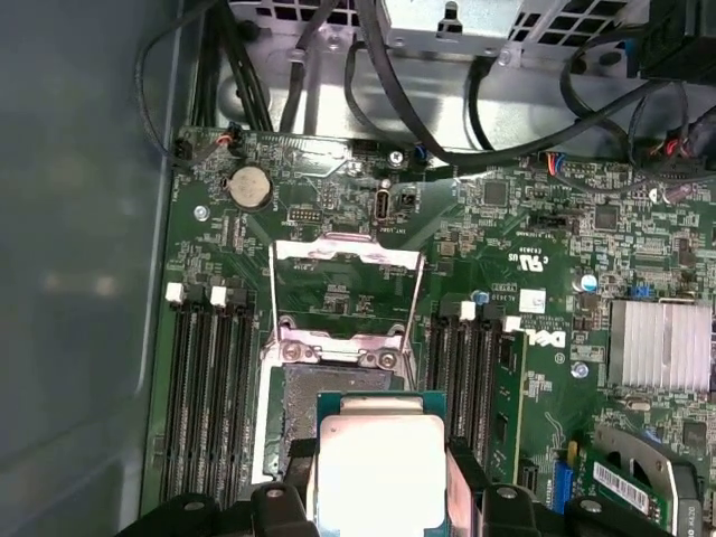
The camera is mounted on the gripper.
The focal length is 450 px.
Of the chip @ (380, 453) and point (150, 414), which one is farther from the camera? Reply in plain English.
That's point (150, 414).
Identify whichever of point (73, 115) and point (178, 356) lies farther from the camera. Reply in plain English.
Point (178, 356) is further.
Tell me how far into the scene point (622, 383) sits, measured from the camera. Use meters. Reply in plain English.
Depth: 0.210m.
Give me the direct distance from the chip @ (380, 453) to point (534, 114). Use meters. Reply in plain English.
Best guess: 0.195m.
